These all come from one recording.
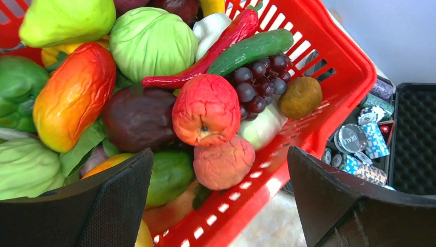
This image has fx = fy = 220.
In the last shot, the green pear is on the left.
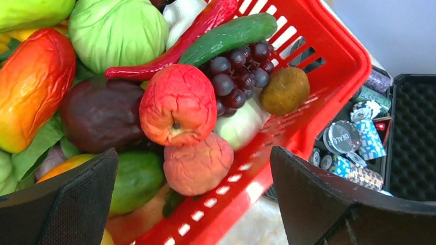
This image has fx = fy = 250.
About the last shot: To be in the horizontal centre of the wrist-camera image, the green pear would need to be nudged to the right.
